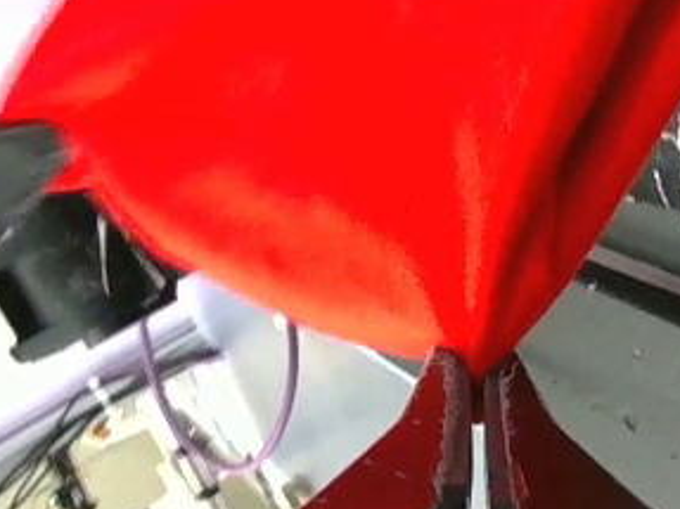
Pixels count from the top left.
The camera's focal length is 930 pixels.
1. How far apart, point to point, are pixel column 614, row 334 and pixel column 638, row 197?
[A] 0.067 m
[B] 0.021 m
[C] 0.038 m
[A]
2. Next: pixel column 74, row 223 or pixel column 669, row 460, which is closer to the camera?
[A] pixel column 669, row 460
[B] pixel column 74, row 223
[A]
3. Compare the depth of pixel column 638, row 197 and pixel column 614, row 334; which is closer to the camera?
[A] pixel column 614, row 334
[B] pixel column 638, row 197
[B]
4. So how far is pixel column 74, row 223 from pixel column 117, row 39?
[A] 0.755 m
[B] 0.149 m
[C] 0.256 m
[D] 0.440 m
[C]
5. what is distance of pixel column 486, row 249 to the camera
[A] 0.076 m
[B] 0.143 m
[B]
